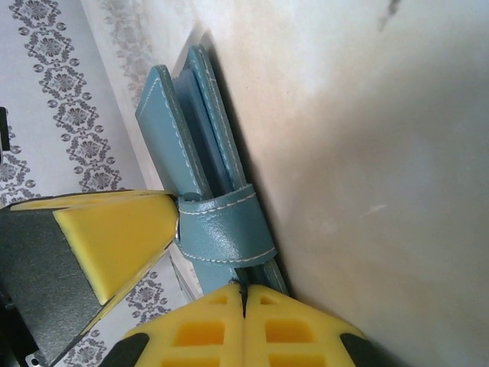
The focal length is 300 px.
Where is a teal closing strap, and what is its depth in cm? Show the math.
Pixel: (225, 231)
Edge pixels: (217, 197), (231, 266)
Span in pixels = √((231 − 217)² + (266 − 197)²) = 70 px
Actual span ≈ 2.0 cm
Depth = focal length × actual span / span in pixels = 300 × 2.0 / 70 = 8.6 cm
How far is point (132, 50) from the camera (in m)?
0.197
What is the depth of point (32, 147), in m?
0.502
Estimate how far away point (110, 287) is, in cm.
9.9
